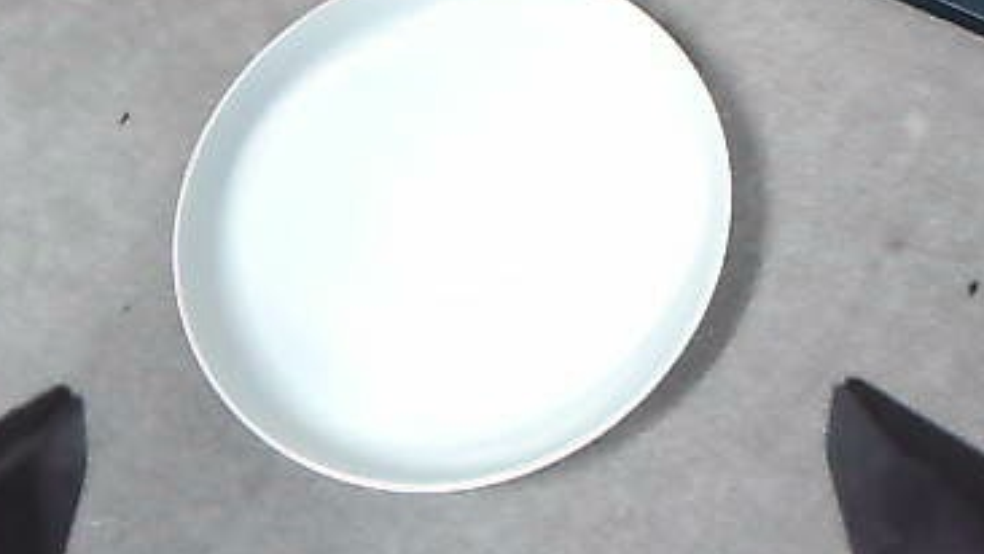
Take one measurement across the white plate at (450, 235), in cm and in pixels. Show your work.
True size ≈ 18.4 cm
Edge pixels: (176, 225), (727, 225)
Size in pixels = 727 - 176 = 551 px
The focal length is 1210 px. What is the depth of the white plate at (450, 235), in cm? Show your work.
Depth = focal length × true size / size in pixels = 1210 × 18.4 / 551 = 40.4 cm
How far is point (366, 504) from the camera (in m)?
0.374
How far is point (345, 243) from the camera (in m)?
0.411
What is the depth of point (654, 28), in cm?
40.3
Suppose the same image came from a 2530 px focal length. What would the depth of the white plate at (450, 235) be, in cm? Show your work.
Depth = focal length × true size / size in pixels = 2530 × 18.4 / 551 = 84.5 cm
